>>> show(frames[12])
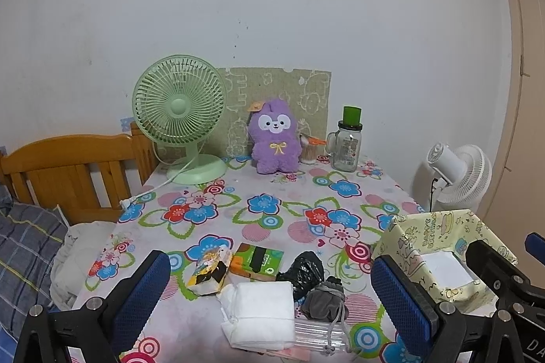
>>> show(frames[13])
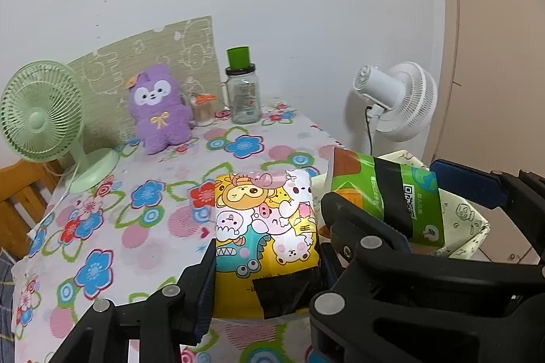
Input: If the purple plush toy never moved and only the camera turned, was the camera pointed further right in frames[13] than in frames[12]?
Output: yes
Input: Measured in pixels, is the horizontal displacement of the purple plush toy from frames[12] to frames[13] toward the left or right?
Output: left
